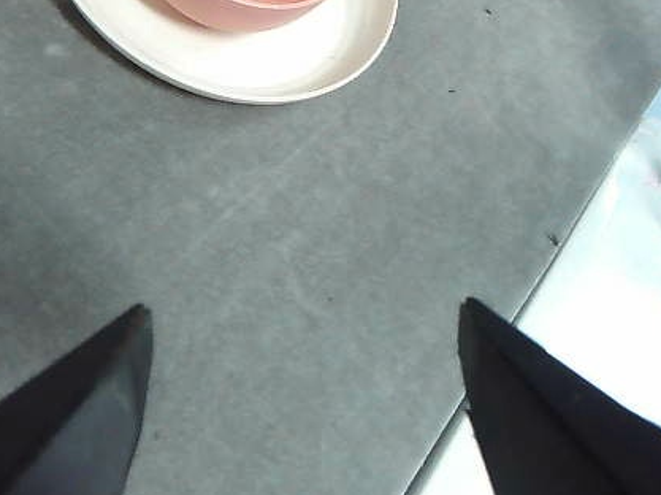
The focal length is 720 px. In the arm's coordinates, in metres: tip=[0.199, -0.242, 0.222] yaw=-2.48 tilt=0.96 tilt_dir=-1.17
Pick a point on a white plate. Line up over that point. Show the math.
White plate: pixel (298, 61)
Spot straight below the gripper: (137, 482)
Gap right in the picture ≈ 0.060 m
Gap up in the picture ≈ 0.212 m
Picture right, in the arm's axes = (cos(yaw), sin(yaw)) = (cos(-2.48), sin(-2.48)) = (-0.789, -0.614)
Picture up, in the arm's axes = (-sin(yaw), cos(yaw)) = (0.614, -0.789)
Move = gap right × picture right + gap up × picture up = 0.060 × (-0.789, -0.614) + 0.212 × (0.614, -0.789) = (0.083, -0.204) m
Goal = tip + move = (0.199, -0.242) + (0.083, -0.204) = (0.282, -0.446) m
Length of the move = √(0.083² + (-0.204)²) = 0.220 m
Lined up already (within 0.02 m)? 0.220 ≥ 0.02, so no
